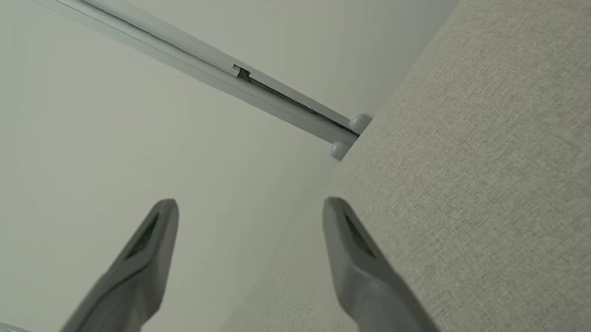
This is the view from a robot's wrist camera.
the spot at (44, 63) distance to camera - 61.7 cm
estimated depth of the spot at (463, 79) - 29.3 cm
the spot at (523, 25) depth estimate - 26.0 cm
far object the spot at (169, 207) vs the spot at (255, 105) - the spot at (255, 105)
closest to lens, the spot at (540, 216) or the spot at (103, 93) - the spot at (540, 216)
